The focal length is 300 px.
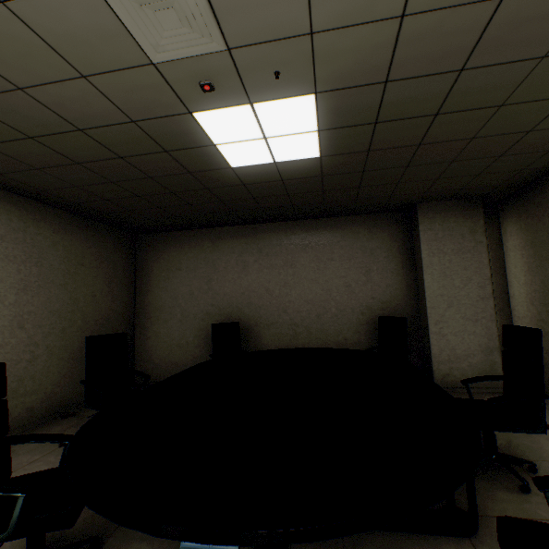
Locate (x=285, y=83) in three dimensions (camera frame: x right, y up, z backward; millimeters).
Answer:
(77, 1353, -2073)

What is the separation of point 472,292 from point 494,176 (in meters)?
1.74

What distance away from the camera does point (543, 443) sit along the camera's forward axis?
2849mm

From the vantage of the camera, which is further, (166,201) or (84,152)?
(166,201)

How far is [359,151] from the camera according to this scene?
3056mm

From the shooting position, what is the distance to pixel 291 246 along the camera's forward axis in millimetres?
5577

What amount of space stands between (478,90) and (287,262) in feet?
12.4

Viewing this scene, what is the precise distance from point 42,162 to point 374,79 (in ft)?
10.7

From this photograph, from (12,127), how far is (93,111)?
784 millimetres

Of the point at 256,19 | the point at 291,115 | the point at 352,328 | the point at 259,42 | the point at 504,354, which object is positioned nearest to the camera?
the point at 256,19

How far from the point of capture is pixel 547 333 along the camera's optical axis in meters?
3.98

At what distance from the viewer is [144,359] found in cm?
594

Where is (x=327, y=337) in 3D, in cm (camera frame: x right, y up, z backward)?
(96, -113, -531)

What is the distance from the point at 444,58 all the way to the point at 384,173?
176 cm

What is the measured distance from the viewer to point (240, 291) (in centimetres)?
569

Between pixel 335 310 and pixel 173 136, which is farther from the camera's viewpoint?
pixel 335 310

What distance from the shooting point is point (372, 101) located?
2.29 m

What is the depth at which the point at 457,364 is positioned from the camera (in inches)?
178

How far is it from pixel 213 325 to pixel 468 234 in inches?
171

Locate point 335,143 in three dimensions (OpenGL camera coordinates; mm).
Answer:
(611, 1296, -2896)

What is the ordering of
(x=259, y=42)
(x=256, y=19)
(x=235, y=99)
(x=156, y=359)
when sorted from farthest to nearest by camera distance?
1. (x=156, y=359)
2. (x=235, y=99)
3. (x=259, y=42)
4. (x=256, y=19)

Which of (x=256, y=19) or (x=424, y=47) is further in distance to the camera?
(x=424, y=47)

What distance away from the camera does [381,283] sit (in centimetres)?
521
